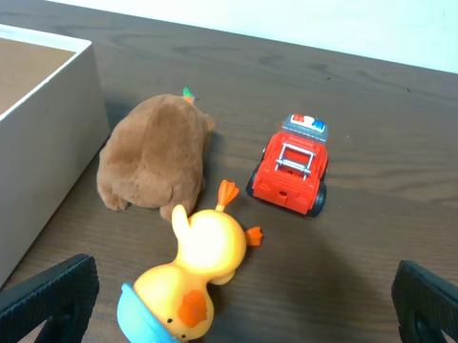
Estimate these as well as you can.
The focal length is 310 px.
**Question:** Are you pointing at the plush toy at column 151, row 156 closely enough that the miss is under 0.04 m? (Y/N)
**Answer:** N

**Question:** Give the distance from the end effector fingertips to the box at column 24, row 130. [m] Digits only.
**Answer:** 0.190

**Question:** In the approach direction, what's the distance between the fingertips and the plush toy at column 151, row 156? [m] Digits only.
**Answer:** 0.142

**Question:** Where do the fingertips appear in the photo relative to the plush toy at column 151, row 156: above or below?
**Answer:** below

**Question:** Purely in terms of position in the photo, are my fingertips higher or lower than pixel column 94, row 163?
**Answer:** lower

